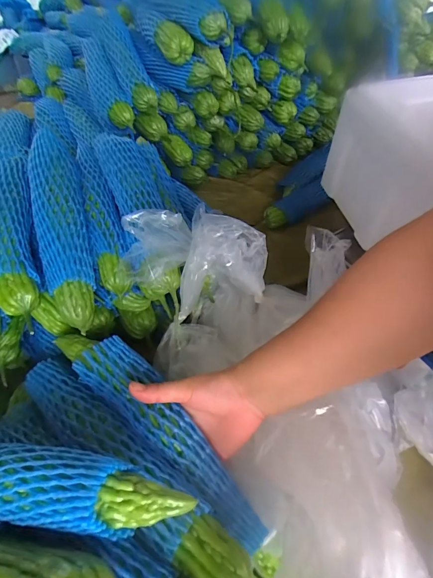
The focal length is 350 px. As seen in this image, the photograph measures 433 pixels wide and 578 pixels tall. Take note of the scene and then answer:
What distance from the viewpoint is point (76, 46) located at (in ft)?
2.85

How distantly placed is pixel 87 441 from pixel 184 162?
548 mm

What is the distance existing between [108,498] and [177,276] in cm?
24.4

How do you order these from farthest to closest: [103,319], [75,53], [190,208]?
[75,53] > [190,208] > [103,319]

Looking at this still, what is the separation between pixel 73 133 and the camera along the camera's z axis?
0.67m

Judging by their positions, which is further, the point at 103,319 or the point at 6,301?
the point at 103,319

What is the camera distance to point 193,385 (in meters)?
0.34

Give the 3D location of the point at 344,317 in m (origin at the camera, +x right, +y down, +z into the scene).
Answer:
(0.101, 0.023, 0.281)

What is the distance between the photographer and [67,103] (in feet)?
2.34

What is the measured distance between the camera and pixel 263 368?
1.079 ft

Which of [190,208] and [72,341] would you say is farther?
[190,208]

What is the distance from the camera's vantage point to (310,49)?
26.78 inches

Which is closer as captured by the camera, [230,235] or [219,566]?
[219,566]

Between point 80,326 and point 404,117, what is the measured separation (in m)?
0.51

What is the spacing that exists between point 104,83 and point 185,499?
0.66 meters

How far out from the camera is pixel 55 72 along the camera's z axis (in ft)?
2.60

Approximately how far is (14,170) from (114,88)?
255 mm

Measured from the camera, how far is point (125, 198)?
1.487 feet

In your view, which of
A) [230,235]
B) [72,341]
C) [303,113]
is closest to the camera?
[230,235]

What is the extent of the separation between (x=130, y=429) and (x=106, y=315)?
169 mm

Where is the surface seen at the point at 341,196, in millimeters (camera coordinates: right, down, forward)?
(189, -140, 537)

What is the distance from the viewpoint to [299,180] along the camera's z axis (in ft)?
2.38

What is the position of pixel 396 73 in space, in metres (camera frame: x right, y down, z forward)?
(0.403, -0.481, 0.789)
